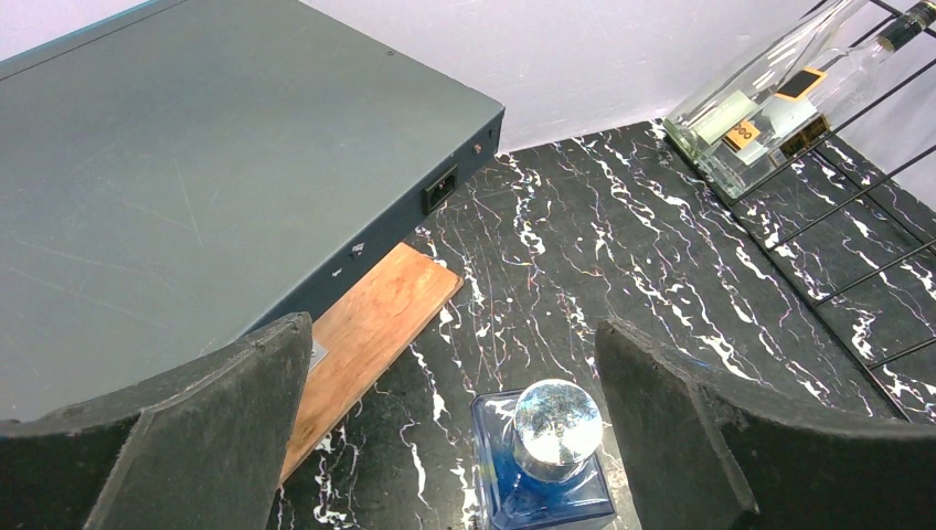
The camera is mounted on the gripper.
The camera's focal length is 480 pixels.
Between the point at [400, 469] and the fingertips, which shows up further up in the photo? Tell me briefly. In the photo, the fingertips appear further up.
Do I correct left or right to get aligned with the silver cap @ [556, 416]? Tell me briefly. In this image, the silver cap @ [556, 416] sits on the gripper's right.
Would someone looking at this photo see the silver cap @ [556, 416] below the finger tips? Yes.
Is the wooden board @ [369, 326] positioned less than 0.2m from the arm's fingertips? no
